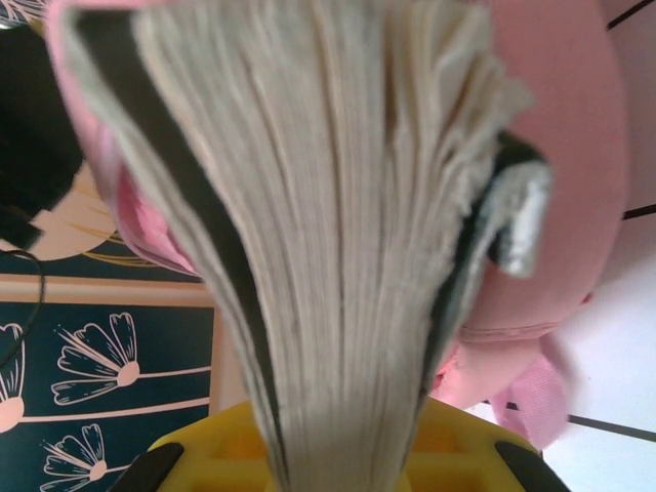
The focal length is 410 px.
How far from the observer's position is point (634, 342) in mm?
184

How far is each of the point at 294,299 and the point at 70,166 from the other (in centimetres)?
16.8

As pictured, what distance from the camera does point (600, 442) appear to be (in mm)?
195

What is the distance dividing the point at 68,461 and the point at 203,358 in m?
0.244

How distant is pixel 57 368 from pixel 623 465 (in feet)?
2.370

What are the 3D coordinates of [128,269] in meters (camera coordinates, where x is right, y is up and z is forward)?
(-0.343, -0.032, 0.694)

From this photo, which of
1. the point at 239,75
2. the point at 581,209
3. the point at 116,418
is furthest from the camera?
the point at 116,418

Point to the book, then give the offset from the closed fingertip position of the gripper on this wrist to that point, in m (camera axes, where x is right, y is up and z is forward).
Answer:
[328, 205], offset (-0.002, 0.040, -0.044)

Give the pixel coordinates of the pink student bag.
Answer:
[569,154]

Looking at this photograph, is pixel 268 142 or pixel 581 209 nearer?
pixel 268 142

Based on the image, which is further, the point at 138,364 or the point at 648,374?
the point at 138,364

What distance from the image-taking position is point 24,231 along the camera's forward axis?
0.484 feet

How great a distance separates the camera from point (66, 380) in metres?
0.632

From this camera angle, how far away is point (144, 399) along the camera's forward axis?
0.668 metres

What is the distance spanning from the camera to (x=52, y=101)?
0.163 metres

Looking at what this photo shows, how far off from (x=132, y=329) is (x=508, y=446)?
2.369ft

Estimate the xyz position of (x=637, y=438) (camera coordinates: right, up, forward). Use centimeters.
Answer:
(14.0, -8.5, 18.1)

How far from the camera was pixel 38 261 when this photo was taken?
647 millimetres

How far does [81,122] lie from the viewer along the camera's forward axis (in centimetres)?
16.7
